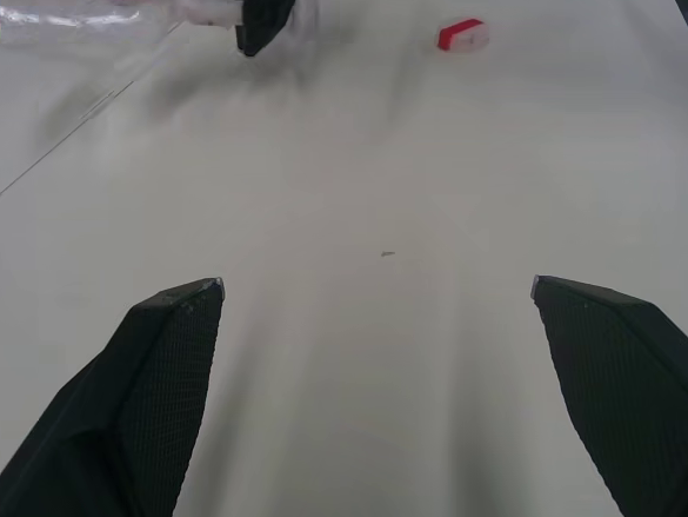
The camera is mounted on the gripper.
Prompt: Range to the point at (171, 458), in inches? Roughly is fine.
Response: 3

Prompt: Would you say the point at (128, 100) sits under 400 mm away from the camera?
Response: yep

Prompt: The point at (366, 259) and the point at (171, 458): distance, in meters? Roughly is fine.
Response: 0.14

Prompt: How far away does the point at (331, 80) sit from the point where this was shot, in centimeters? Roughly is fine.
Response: 33

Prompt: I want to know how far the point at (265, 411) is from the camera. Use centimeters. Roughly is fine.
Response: 16

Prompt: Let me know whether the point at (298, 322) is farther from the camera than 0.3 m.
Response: nope

